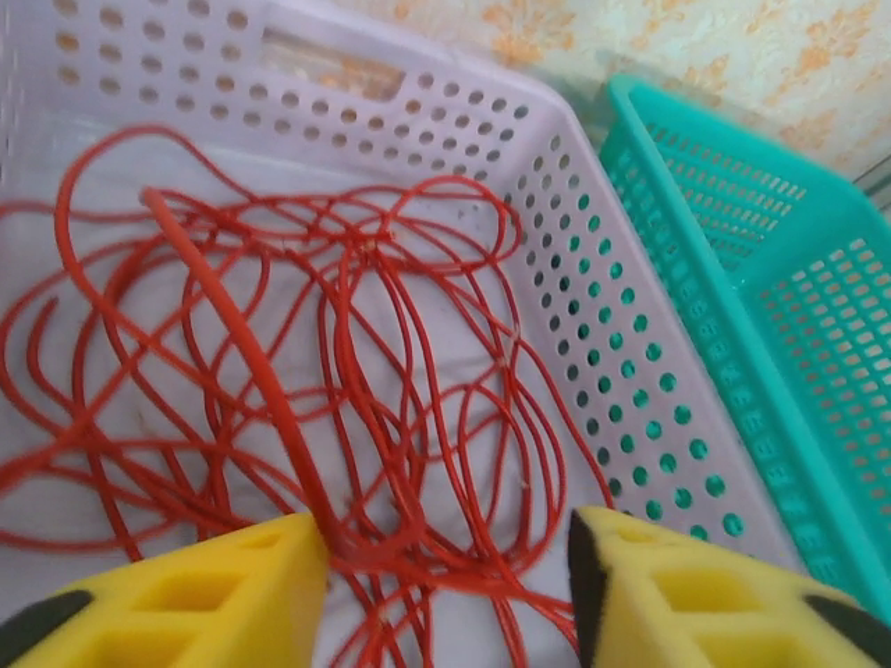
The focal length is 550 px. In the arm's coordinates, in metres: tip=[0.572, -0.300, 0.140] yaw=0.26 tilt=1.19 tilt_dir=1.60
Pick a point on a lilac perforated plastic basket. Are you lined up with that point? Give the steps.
Lilac perforated plastic basket: pixel (585, 279)
Going straight down, the gripper lands at: (276, 639)
Gap right in the picture ≈ 0.109 m
Gap up in the picture ≈ 0.161 m
Picture right, in the arm's axes = (cos(yaw), sin(yaw)) = (cos(0.26), sin(0.26)) = (0.966, 0.257)
Picture up, in the arm's axes = (-sin(yaw), cos(yaw)) = (-0.257, 0.966)
Move = gap right * picture right + gap up * picture up = 0.109 * (0.966, 0.257) + 0.161 * (-0.257, 0.966) = (0.064, 0.184) m
New position = tip + move = (0.572, -0.300) + (0.064, 0.184) = (0.636, -0.116) m
Distance to move = sqrt(0.064^2 + 0.184^2) = 0.195 m
Lined up (within 0.02 m)? 0.195 >= 0.02, so no
